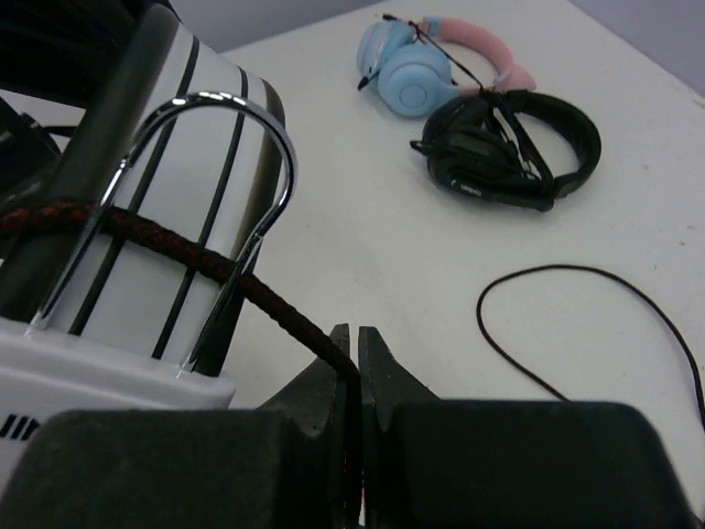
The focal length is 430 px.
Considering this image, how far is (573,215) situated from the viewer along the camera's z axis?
0.475 meters

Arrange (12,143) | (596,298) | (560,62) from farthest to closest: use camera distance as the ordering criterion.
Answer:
(560,62) > (596,298) > (12,143)

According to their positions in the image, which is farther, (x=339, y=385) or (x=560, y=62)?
(x=560, y=62)

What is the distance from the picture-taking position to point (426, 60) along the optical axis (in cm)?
50.0

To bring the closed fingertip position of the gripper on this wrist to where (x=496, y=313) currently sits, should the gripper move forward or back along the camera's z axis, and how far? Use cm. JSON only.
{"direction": "forward", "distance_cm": 27.0}

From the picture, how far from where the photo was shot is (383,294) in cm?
43.2

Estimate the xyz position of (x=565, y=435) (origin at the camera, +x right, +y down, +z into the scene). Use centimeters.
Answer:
(1.6, 1.3, 3.3)

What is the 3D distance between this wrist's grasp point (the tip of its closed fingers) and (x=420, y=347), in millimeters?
267

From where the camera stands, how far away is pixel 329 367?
0.341ft

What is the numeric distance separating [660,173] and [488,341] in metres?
0.310

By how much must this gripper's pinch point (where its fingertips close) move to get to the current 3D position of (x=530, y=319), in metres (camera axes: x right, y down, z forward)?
(0.168, 0.026, 0.266)

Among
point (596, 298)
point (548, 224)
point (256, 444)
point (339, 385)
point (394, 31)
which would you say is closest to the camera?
point (256, 444)

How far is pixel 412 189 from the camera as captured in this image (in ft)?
1.636

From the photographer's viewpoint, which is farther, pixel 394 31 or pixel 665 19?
pixel 665 19

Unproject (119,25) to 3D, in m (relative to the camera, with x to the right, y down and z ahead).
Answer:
(-0.067, -0.068, 0.120)

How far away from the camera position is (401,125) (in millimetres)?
552

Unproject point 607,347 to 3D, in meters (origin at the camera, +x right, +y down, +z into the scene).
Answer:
(0.232, 0.074, 0.399)

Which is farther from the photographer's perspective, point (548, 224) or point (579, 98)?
point (579, 98)

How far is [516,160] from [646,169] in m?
0.186

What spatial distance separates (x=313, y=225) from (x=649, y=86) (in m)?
0.496

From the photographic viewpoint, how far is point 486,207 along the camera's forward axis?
0.483m

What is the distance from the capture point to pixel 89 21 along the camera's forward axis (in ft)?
0.393

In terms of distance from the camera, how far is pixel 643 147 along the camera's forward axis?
524 mm

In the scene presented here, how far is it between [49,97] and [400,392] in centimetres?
14.6

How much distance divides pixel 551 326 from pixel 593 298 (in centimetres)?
5.7

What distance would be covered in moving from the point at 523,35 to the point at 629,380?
51.8 cm

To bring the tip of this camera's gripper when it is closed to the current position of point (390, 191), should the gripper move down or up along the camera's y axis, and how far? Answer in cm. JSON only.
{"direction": "up", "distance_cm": 11.1}
